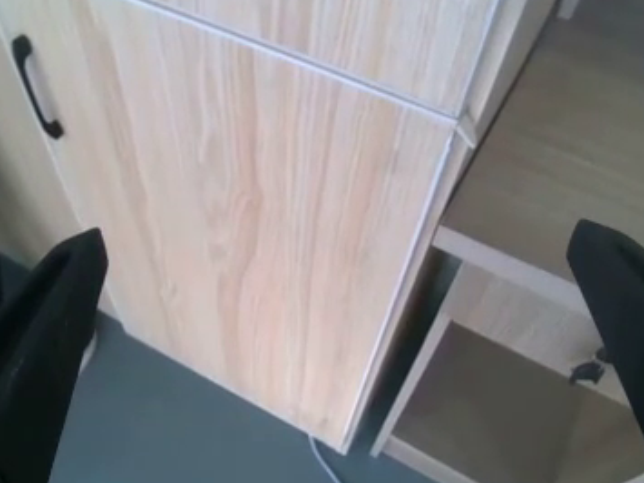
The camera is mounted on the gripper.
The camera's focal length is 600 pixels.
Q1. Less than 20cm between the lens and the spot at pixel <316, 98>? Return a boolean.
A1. False

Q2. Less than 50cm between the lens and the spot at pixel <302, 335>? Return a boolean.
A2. False

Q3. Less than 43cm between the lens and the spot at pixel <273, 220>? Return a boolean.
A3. False

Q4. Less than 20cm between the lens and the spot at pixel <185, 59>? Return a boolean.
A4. False

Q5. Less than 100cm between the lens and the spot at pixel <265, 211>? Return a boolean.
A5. True

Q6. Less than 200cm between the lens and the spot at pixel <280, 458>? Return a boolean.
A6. True

